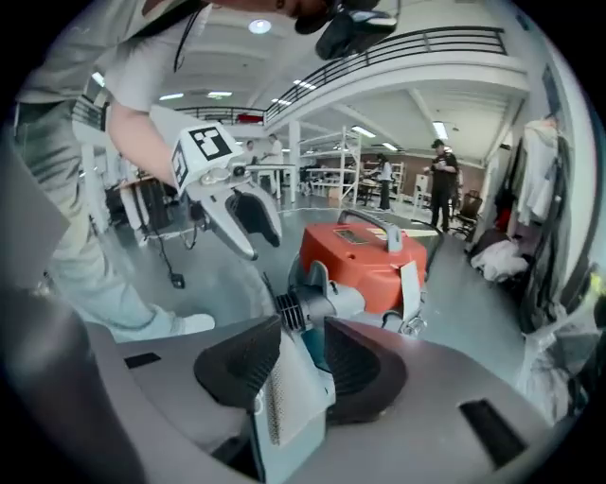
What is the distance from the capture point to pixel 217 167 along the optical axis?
180 millimetres

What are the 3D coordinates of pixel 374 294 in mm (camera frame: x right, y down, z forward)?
(100, 72, 183)

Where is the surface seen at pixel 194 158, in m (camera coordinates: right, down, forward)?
(-0.147, -0.116, 0.148)

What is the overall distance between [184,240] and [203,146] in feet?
4.301

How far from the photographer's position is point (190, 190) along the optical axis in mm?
159

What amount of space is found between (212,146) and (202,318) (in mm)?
597

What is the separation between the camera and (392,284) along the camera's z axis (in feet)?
0.581

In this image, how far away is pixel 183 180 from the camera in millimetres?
154

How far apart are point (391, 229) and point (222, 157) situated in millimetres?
279

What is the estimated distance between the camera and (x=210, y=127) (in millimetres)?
163

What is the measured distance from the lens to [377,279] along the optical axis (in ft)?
0.583

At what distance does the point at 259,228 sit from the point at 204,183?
0.113 meters

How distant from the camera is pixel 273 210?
0.231 metres

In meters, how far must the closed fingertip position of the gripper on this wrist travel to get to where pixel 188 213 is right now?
0.209

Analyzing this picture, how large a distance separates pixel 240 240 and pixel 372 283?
0.605 feet

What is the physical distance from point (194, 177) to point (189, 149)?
0.040 metres

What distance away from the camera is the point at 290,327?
0.175 meters

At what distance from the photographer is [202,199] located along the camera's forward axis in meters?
0.165

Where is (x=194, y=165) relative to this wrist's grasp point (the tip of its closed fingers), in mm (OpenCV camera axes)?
(-137, -156, 41)

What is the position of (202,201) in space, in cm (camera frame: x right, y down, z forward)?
(-13.6, -5.7, 16.4)
